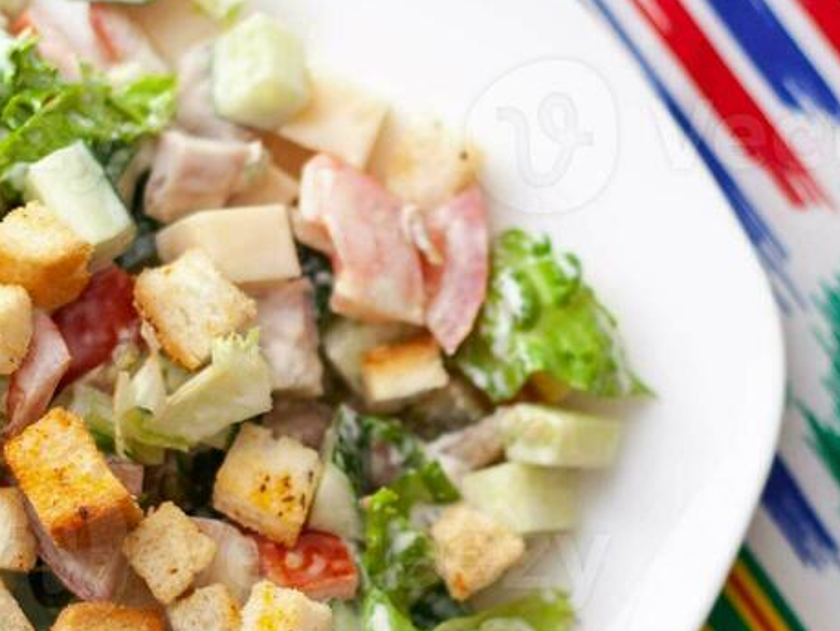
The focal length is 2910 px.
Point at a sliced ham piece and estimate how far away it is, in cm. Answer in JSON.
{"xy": [364, 241], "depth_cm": 50.4}
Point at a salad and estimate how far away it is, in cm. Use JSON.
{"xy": [77, 424], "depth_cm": 48.5}
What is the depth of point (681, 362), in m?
0.522
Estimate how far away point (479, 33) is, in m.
0.523
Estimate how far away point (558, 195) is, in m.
0.522
